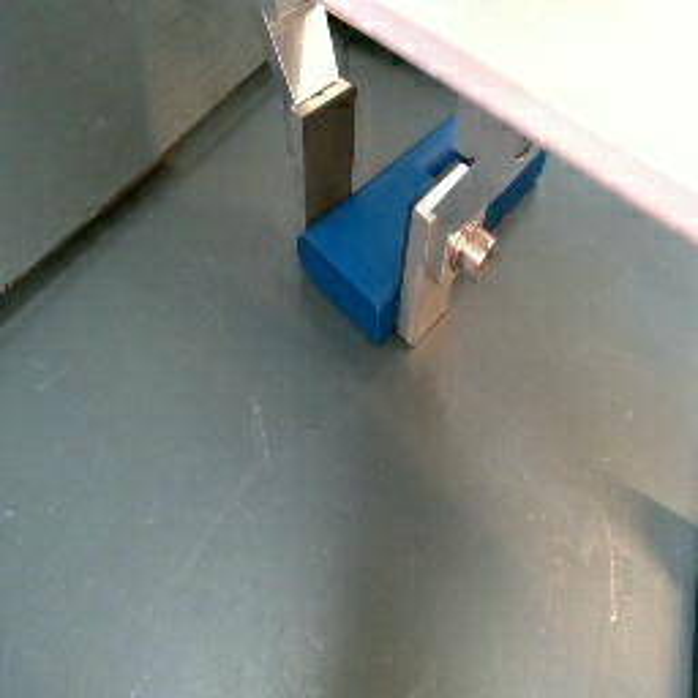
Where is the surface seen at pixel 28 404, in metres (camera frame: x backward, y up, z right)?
(-0.129, -0.012, -0.095)

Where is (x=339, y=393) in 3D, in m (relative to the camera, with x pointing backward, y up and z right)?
(-0.130, -0.010, 0.000)

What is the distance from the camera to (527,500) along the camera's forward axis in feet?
0.375

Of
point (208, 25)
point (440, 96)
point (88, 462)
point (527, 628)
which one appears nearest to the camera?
point (527, 628)

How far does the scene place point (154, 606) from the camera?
0.335 feet

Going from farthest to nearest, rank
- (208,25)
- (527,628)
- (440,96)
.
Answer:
(440,96)
(208,25)
(527,628)

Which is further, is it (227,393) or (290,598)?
(227,393)

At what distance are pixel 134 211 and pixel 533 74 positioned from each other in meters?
0.154

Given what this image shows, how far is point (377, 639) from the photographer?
9.9 cm

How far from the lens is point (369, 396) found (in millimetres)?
130

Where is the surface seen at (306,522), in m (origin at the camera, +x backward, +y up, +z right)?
(-0.112, -0.033, -0.009)

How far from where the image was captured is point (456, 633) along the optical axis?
3.90 inches

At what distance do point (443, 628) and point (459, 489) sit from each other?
2.8 cm

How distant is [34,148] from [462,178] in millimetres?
144

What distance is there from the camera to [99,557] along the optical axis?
0.353 feet

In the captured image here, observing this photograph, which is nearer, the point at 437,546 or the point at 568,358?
the point at 437,546

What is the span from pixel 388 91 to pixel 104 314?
0.506 ft

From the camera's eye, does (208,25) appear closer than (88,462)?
No

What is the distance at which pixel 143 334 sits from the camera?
0.142m

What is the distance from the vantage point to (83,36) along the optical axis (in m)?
0.158

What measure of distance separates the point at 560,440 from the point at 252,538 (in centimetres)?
8.9

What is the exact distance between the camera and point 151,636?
0.325 ft

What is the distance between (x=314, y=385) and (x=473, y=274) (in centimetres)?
5.3
